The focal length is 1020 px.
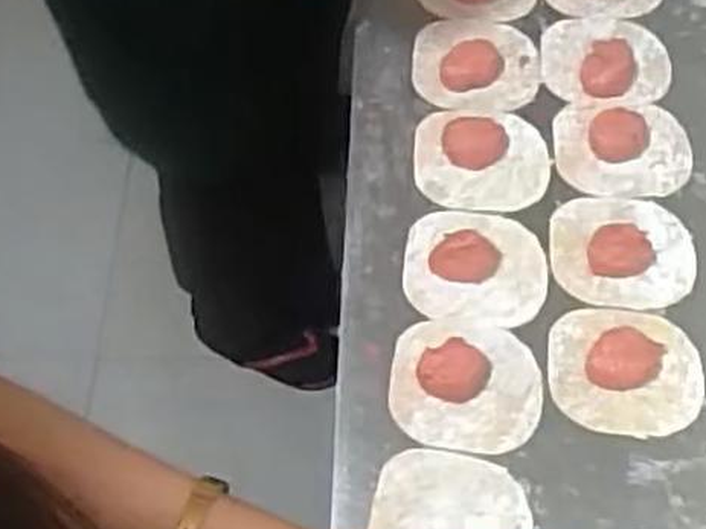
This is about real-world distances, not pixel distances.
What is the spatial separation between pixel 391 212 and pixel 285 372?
0.834m

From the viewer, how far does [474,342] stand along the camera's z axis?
0.592 m

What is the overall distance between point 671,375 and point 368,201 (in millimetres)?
217

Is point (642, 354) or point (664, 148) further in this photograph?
point (664, 148)

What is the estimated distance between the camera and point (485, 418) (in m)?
0.572

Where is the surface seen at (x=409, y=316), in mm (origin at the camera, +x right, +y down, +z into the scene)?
(34, 31, 608)

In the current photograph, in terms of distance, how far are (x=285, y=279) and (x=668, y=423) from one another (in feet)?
2.632

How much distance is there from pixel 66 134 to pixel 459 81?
1.404 m

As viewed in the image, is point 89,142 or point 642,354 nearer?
point 642,354

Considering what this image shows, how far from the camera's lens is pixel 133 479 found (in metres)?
0.426

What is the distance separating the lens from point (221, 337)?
4.625 feet

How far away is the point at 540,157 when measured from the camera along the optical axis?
0.657 metres

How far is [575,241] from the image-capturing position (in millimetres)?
621

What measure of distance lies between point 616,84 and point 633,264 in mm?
143

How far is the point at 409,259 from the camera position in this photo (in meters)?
0.630

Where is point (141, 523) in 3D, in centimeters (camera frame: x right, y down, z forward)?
(-8.9, 10.9, 42.9)

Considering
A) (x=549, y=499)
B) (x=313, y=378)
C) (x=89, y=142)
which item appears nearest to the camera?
(x=549, y=499)

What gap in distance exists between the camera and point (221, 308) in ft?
4.476

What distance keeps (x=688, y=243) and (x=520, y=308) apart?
4.56 inches

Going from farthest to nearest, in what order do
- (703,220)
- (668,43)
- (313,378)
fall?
1. (313,378)
2. (668,43)
3. (703,220)

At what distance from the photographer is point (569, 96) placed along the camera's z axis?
682mm

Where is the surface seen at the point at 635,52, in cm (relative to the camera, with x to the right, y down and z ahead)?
(19.2, -14.4, 69.1)

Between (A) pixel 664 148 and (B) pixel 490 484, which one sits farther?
(A) pixel 664 148
